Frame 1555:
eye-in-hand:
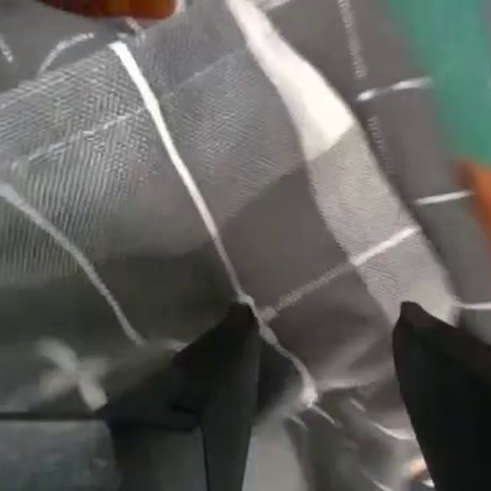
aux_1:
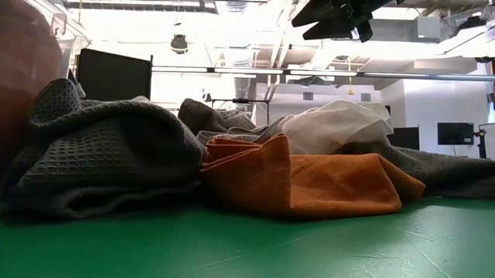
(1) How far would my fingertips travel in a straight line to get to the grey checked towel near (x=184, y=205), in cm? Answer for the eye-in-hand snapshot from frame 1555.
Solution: ~4.5 centimeters.
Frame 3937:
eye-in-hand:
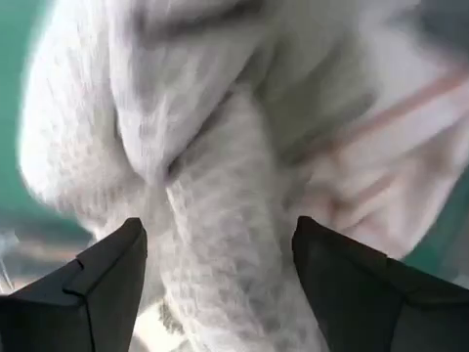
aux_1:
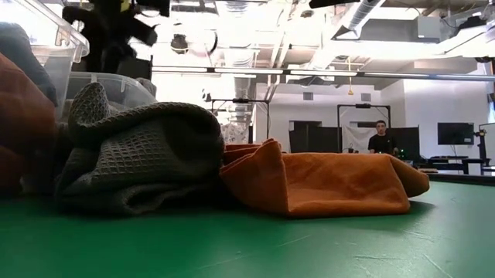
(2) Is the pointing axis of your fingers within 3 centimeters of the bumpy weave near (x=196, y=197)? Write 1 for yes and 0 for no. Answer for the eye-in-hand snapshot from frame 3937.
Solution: 1
